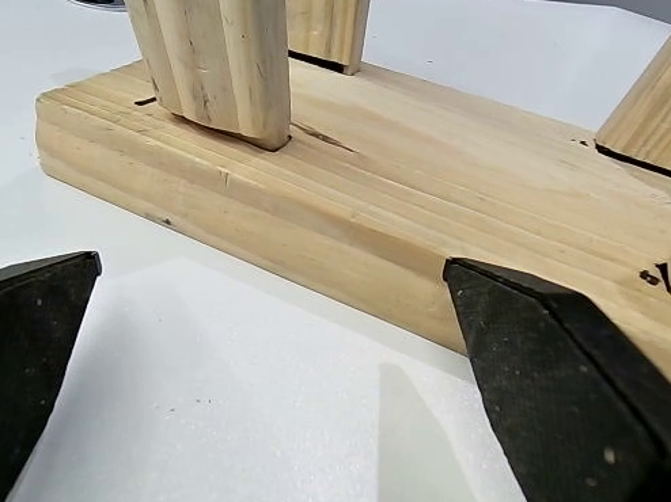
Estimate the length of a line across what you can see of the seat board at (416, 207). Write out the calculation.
True size: about 20.5 cm
Edge pixels: (44, 94), (663, 283)
Size in pixels = sqrt((663 - 44)^2 + (283 - 94)^2) = 647 px
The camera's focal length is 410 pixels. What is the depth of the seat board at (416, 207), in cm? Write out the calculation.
Depth = focal length * true size / size in pixels = 410 * 20.5 / 647 = 13.0 cm
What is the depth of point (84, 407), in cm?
9.6
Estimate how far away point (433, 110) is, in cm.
20.4
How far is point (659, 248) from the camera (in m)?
0.13
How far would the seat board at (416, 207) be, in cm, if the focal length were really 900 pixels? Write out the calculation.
Depth = focal length * true size / size in pixels = 900 * 20.5 / 647 = 28.5 cm
